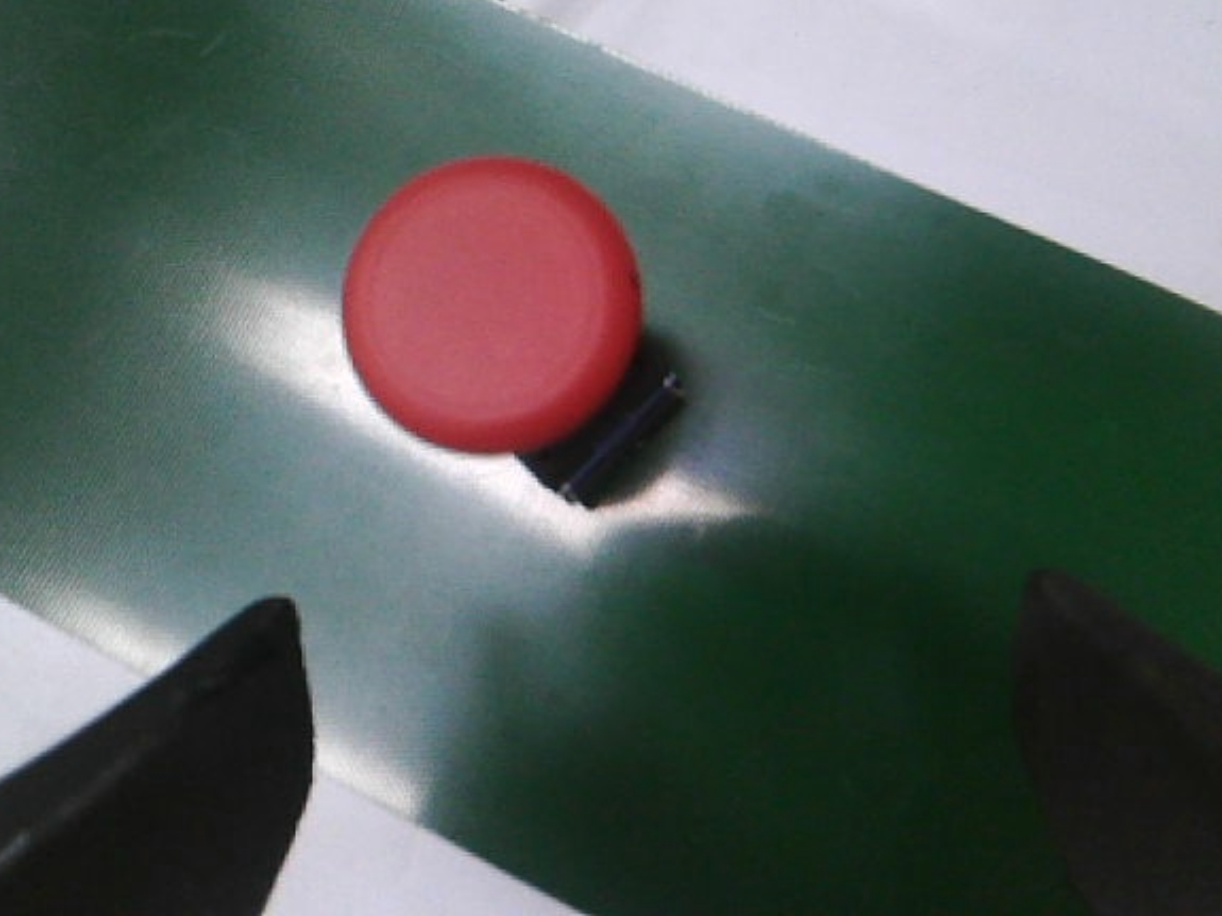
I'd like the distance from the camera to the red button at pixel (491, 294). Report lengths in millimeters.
125 mm

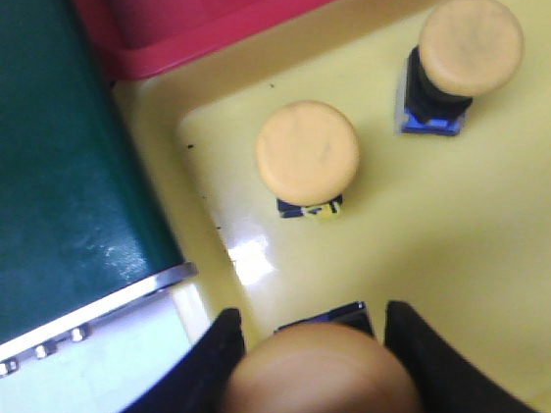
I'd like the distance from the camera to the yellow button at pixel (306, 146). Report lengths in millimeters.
174 mm

